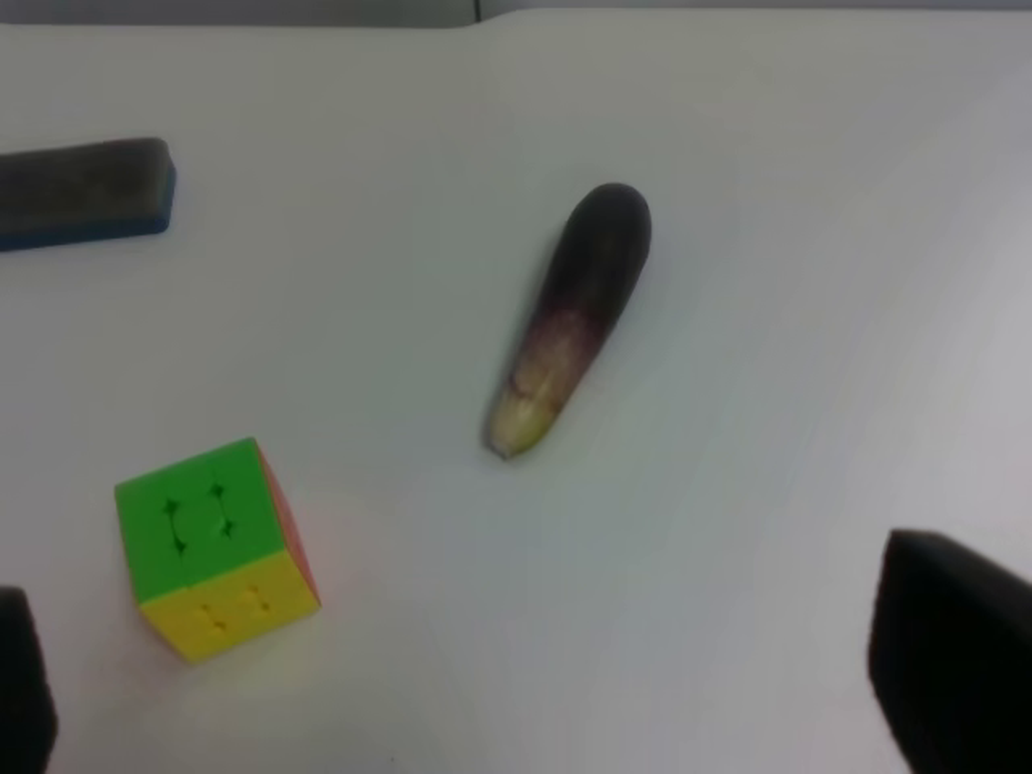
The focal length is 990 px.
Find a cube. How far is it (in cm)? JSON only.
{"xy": [220, 573], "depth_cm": 34.2}
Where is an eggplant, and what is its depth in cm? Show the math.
Position in the image: (600, 257)
Edges: (533, 309), (605, 338)
Apparent size = √((605 − 533)² + (338 − 309)²) = 78 px
Actual size ≈ 3.5 cm
Depth = focal length × actual size ÷ apparent size = 990 × 3.5 ÷ 78 = 44.4 cm
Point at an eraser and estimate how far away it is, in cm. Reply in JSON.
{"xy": [105, 189], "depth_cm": 53.5}
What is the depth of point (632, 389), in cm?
45.0
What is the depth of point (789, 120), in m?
0.554
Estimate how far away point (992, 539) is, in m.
0.397
